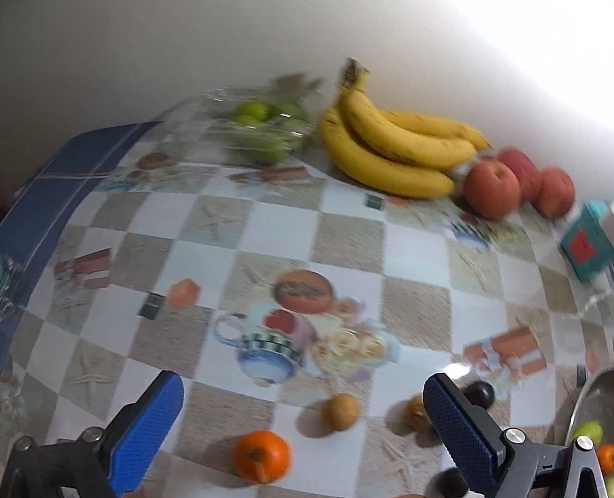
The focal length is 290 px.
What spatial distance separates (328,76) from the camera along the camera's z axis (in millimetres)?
360

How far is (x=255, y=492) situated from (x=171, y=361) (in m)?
0.12

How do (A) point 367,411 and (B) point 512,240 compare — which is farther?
(B) point 512,240

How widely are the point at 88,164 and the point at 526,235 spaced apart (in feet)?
2.16

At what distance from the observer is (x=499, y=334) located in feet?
0.70

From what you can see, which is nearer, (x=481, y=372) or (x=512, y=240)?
(x=481, y=372)

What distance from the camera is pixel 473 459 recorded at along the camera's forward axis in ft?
0.19

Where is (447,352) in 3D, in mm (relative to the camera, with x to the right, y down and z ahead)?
(117, 82, 206)

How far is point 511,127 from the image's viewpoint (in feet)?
1.08

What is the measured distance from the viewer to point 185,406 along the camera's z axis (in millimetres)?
176

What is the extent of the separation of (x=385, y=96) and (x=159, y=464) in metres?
0.48

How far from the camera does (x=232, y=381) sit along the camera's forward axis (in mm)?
191

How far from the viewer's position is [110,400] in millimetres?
171

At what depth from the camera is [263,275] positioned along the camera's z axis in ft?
0.81

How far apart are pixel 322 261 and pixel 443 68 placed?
12.55 inches

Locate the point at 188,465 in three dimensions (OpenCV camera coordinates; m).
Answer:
(-0.084, 0.150, 0.149)

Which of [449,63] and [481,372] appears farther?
[449,63]
